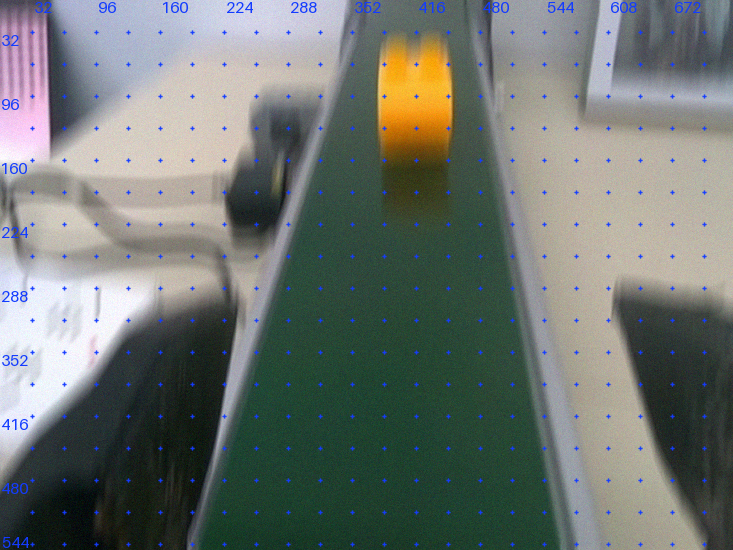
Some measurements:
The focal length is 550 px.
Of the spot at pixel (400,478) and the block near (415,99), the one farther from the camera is the block near (415,99).
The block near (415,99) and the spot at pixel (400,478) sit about 162 millimetres from each other.
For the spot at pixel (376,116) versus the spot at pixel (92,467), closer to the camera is the spot at pixel (92,467).
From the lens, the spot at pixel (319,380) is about 158 millimetres away.
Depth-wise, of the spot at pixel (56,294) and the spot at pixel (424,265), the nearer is the spot at pixel (424,265).
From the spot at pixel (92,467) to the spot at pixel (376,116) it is 263 millimetres.
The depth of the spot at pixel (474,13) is 449 millimetres.
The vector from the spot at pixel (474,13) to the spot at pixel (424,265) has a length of 339 millimetres.
